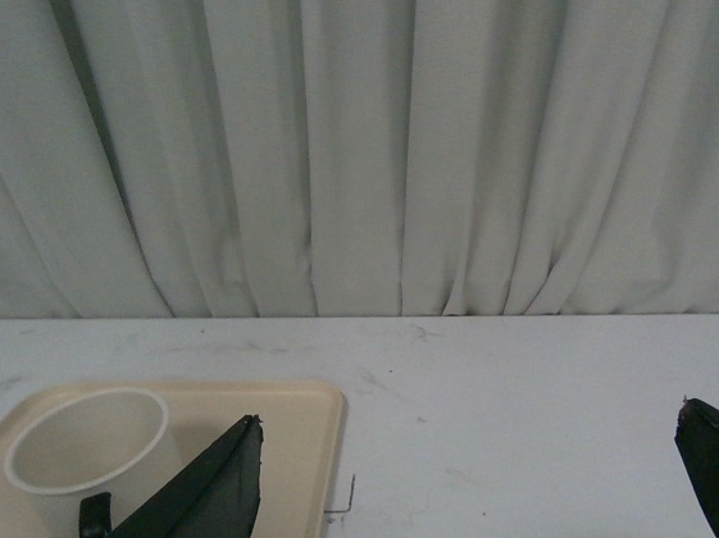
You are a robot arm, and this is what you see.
[request] Is the mug right of the gripper or left of it?
[reply] Left.
[request] how far do I still have to push forward to be even with the mug
[reply] 183 millimetres.
[request] Is it an upward or downward move in the gripper's image to point at the mug?
[reply] Down.
